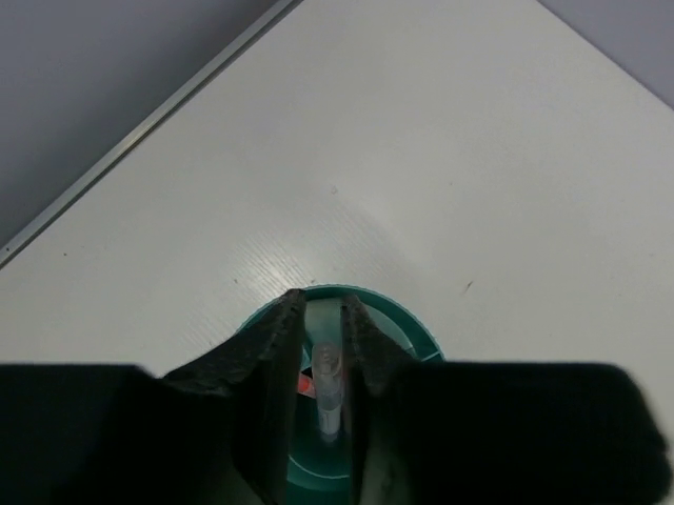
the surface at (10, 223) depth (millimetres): 378
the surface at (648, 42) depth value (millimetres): 371
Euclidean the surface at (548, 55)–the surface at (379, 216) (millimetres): 240
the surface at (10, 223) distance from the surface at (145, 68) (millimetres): 191
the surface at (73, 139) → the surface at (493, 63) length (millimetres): 404
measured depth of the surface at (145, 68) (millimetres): 386
